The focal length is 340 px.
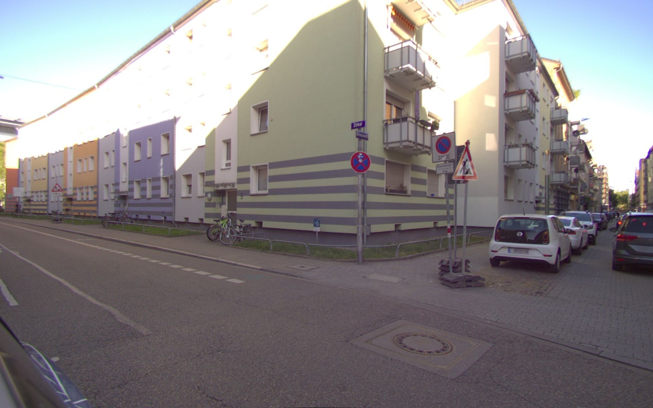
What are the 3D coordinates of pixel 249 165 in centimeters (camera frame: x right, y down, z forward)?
(-333, -168, 1580)

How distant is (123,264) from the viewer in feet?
32.5

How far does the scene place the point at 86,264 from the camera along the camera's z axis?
9.66 meters

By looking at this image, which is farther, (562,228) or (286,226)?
(286,226)

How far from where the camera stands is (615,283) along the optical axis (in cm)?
763

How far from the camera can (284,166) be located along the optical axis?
1422 centimetres

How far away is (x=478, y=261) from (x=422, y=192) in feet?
18.5

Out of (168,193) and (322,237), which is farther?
(168,193)

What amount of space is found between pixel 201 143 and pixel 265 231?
7333mm

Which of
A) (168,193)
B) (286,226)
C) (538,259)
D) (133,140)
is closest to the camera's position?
(538,259)

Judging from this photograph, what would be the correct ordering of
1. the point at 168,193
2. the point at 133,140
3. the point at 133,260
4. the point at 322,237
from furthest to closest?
the point at 133,140 → the point at 168,193 → the point at 322,237 → the point at 133,260

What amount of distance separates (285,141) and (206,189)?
6.04m

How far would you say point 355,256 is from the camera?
1033cm

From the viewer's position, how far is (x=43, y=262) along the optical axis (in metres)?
9.78

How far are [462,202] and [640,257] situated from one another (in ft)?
34.1

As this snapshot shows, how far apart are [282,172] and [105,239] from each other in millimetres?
10139

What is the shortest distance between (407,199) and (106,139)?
2752 cm

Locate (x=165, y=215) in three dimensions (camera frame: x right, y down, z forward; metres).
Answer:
(-9.91, 0.79, 21.57)

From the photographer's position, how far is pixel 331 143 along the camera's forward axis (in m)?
12.5

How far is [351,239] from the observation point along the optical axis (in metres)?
12.0

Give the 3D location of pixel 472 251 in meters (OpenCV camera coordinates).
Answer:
(5.85, 1.83, 13.18)

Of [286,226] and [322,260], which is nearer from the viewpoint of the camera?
[322,260]

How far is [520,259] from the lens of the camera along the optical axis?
347 inches
